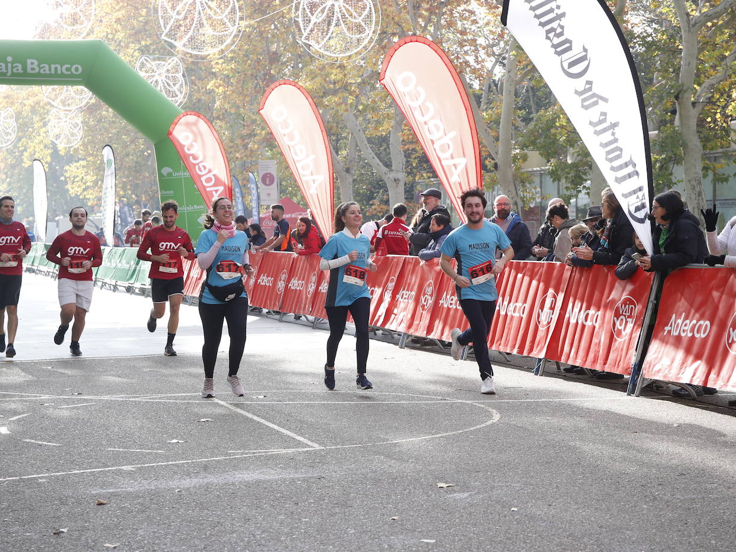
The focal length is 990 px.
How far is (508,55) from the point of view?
82.0 ft

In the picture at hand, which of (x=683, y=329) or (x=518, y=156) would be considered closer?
(x=683, y=329)

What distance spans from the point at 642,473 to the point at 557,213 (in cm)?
614

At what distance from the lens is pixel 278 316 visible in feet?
61.2

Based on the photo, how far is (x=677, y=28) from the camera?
3360cm

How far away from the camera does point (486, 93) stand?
3603 cm

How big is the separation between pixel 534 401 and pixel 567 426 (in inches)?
50.2

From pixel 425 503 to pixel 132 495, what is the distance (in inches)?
64.9

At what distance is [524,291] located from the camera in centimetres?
1134

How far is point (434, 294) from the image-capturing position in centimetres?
1313

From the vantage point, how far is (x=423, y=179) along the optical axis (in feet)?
152

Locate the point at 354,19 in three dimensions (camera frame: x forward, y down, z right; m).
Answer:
(18.78, -4.87, -0.25)

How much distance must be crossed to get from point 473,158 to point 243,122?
3687cm

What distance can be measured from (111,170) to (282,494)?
26526 mm

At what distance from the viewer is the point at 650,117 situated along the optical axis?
27.2m

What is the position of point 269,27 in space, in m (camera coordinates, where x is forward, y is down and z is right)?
(35.18, -8.85, -3.52)

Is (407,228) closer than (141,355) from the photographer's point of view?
No

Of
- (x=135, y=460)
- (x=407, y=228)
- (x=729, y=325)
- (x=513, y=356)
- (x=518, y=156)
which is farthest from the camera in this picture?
(x=518, y=156)

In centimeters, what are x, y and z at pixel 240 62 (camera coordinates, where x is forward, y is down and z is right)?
(3785, -818, -489)

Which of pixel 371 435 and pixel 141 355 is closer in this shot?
pixel 371 435

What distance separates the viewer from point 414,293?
1369 cm

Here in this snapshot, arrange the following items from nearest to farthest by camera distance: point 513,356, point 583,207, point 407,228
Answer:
point 513,356, point 407,228, point 583,207

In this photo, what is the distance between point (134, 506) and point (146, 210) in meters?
24.6
